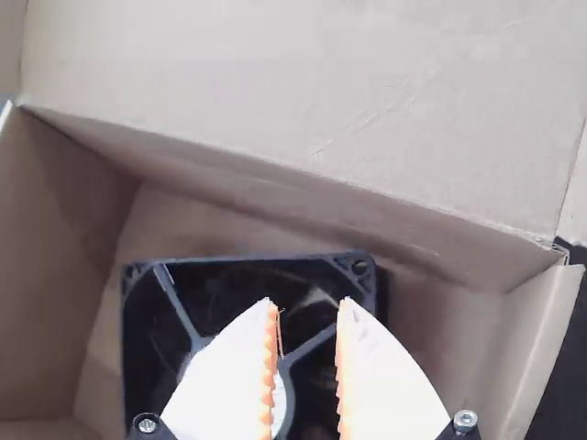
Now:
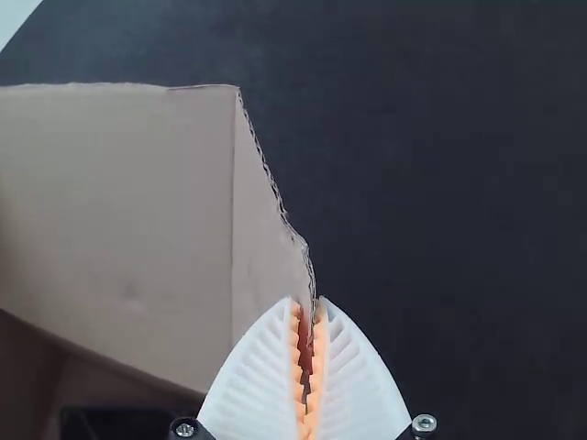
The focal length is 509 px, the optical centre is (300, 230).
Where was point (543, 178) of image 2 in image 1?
out of view
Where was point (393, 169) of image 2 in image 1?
out of view
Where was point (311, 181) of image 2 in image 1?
out of view
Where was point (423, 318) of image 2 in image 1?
out of view
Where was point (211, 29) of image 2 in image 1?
out of view
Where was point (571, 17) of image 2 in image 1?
out of view
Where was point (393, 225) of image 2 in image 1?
out of view
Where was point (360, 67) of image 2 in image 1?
out of view
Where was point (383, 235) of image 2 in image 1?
out of view
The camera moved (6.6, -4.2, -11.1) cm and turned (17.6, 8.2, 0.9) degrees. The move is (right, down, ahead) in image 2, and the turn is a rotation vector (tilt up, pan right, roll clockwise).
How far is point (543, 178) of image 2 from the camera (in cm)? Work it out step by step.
Same point in image 1: out of view, so can't triangulate
Depth by eye: about 33.7 cm
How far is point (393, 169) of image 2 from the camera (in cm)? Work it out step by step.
Same point in image 1: out of view, so can't triangulate
Depth by eye: about 36.3 cm
